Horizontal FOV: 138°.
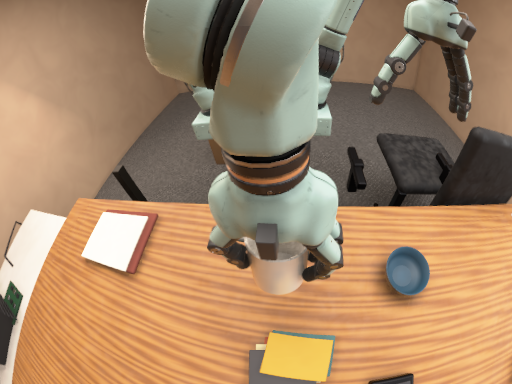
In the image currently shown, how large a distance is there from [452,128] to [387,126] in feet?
3.943

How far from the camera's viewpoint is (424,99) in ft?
8.366

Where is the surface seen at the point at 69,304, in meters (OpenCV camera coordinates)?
(-0.599, 0.362, 0.422)

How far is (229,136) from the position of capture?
10.0 centimetres

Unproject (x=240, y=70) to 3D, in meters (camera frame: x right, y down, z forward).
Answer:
(-0.005, -0.043, 0.066)

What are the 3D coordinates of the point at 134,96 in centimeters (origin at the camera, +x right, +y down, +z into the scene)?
(-173.6, -136.5, 247.0)

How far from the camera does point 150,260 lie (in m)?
0.520

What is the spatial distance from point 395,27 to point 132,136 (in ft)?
14.363

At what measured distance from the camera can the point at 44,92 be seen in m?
1.113

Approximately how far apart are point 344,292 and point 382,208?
273mm

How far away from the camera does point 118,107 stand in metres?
2.202

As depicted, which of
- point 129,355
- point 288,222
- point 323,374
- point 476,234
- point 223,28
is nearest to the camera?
point 223,28

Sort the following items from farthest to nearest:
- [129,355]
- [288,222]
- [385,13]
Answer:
[385,13]
[129,355]
[288,222]

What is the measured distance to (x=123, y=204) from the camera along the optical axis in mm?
684

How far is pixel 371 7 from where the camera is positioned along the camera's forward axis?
1997 mm

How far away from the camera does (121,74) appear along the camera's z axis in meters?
2.127

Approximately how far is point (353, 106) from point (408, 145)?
5.646ft

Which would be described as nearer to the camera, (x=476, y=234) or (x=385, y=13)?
(x=476, y=234)

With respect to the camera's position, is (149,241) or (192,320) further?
(149,241)

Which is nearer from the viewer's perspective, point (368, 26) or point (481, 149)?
point (481, 149)

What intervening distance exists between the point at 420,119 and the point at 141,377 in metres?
3.417

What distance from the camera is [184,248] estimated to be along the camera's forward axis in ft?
1.760

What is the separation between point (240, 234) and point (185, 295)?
37.3 centimetres
